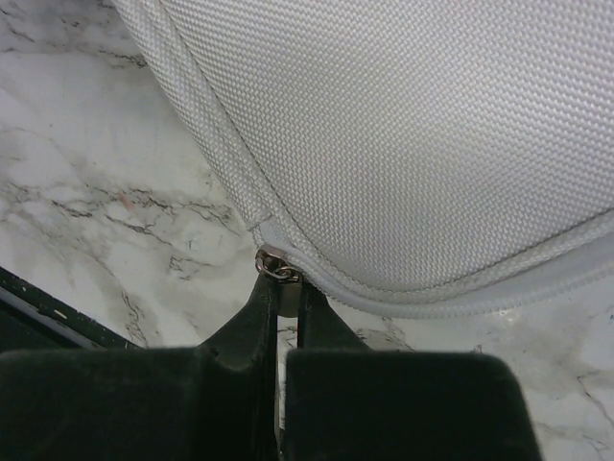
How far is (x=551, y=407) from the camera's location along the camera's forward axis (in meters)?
0.197

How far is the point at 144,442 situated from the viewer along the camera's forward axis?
1.15 inches

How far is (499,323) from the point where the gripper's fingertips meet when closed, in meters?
0.116

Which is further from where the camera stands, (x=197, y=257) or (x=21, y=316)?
(x=21, y=316)

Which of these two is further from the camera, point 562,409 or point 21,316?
point 21,316

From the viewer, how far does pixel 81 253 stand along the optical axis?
0.246 meters

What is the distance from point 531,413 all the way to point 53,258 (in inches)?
12.11

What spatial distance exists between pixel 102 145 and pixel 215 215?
0.269ft

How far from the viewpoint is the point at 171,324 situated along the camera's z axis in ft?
0.793

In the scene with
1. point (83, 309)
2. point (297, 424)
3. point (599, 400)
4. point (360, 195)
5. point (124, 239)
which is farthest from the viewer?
point (83, 309)

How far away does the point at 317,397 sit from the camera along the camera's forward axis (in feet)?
0.103

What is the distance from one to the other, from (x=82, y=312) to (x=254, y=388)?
0.848ft

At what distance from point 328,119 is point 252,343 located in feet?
0.202

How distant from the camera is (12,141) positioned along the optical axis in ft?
0.780

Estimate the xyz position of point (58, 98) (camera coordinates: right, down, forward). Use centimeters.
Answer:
(-15.1, -8.0, 22.3)

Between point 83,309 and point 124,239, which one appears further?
point 83,309

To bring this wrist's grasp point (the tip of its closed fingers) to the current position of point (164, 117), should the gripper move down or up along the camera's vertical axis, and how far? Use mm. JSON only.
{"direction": "up", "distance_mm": 84}

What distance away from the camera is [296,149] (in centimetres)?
10.7

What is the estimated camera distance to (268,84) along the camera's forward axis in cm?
10.5

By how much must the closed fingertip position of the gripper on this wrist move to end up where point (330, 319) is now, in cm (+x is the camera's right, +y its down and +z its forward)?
(1.1, 0.3, -5.2)

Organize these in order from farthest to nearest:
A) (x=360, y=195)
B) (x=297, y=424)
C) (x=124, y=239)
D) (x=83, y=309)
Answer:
(x=83, y=309)
(x=124, y=239)
(x=360, y=195)
(x=297, y=424)

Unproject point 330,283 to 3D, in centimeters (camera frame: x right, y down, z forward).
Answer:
(0.7, 1.6, 12.1)

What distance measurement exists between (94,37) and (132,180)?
8.1cm

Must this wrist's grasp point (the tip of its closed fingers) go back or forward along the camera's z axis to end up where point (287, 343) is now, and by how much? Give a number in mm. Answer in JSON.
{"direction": "back", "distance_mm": 66}

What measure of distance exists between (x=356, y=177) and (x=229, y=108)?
0.138 ft

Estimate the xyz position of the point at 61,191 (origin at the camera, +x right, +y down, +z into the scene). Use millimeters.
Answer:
(-158, -26, 238)

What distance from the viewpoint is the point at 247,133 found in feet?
0.361
